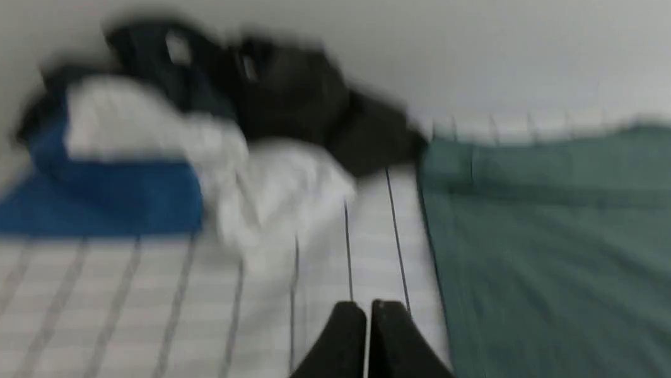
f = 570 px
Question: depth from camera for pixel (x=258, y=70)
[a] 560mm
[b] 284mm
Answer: [a] 560mm

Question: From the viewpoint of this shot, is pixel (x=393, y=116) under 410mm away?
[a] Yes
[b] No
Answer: [b] No

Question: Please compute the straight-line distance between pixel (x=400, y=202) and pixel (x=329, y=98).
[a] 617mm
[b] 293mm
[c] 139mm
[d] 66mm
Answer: [c] 139mm

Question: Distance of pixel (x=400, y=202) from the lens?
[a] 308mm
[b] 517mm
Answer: [b] 517mm

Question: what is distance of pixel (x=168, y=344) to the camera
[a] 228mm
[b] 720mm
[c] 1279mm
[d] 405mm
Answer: [d] 405mm

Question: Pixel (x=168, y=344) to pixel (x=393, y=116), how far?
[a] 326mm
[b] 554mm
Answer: [a] 326mm

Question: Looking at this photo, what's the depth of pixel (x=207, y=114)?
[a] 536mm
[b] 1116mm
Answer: [a] 536mm

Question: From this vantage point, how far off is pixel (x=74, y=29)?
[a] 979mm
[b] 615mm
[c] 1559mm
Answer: [b] 615mm

